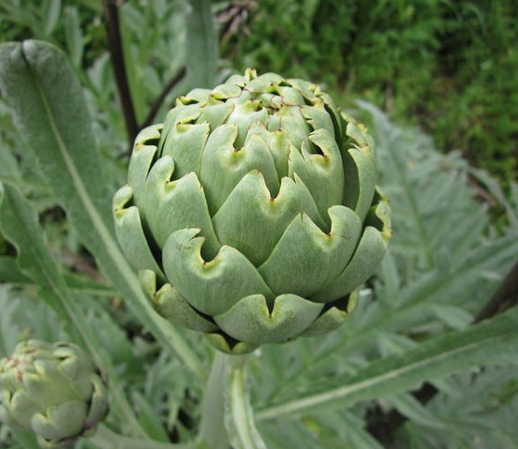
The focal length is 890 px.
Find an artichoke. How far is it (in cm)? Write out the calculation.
Location: (254, 213)
Edges: (226, 351), (279, 78)
Size in pixels = sqrt((279 - 226)^2 + (351 - 78)^2) = 278 px
Actual size: about 10.0 cm
Depth = focal length * actual size / size in pixels = 890 * 10.0 / 278 = 32.0 cm
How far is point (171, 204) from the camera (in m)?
0.319
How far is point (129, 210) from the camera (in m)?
0.333
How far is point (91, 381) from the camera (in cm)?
39.2
